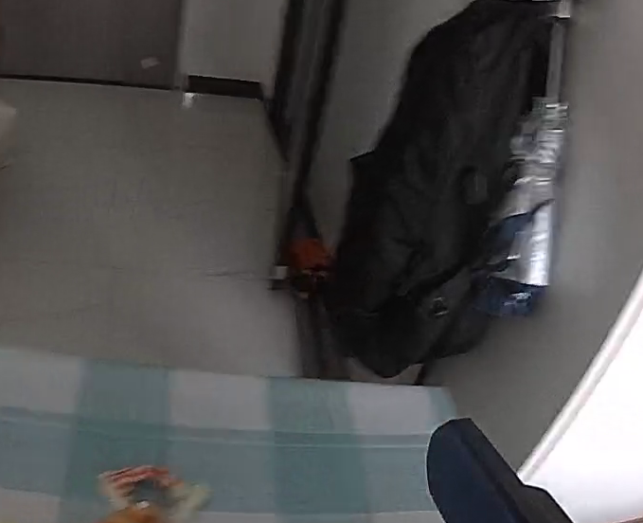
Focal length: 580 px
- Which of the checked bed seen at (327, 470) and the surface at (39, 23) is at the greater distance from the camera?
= surface at (39, 23)
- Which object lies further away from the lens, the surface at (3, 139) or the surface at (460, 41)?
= surface at (3, 139)
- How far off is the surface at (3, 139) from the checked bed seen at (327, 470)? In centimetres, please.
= 138.4
